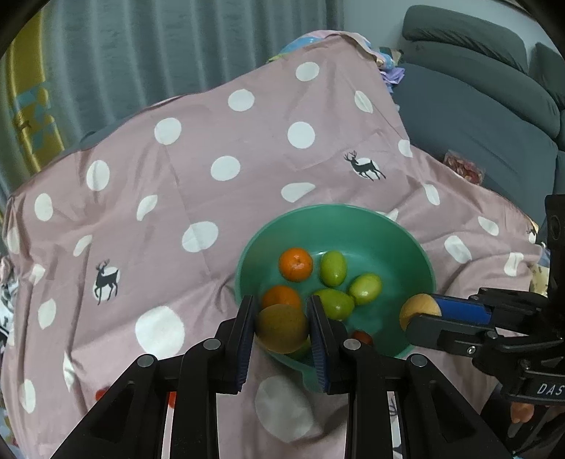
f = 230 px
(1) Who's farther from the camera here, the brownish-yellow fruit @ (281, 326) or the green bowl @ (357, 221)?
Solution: The green bowl, it's more distant.
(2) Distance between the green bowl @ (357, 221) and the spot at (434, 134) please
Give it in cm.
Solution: Roughly 47.8 cm.
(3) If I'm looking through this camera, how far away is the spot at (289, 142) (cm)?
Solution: That's 52.2 cm.
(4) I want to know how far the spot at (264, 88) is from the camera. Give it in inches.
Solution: Roughly 20.0 in.
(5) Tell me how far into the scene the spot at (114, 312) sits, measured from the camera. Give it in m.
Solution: It's about 0.254 m away.
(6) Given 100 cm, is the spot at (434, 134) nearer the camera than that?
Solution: Yes
